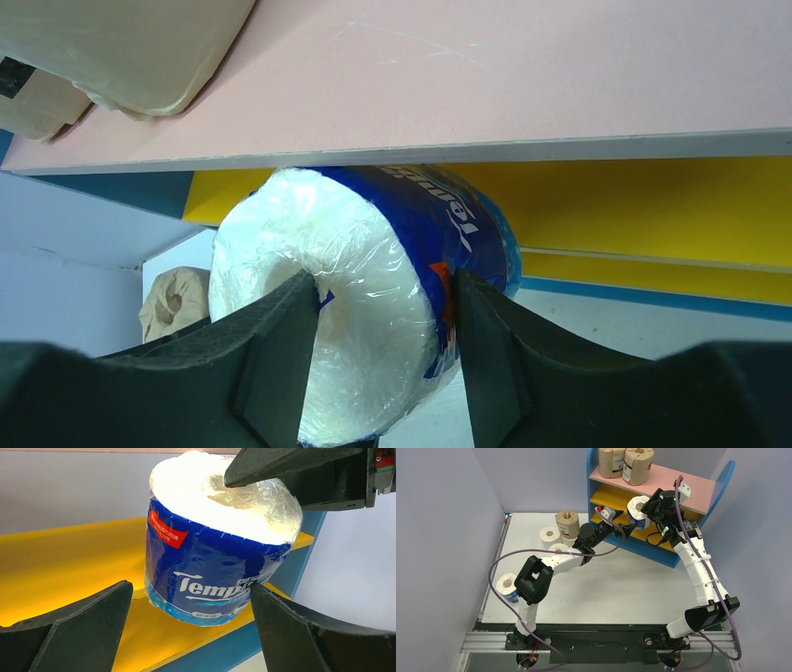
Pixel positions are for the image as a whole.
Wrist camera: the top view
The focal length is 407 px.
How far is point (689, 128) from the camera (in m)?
0.078
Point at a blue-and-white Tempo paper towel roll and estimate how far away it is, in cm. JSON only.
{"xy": [373, 281], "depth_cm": 12.4}
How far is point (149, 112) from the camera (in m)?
0.169
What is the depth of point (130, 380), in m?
0.044
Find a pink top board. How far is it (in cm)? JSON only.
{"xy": [523, 75], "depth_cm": 9.8}
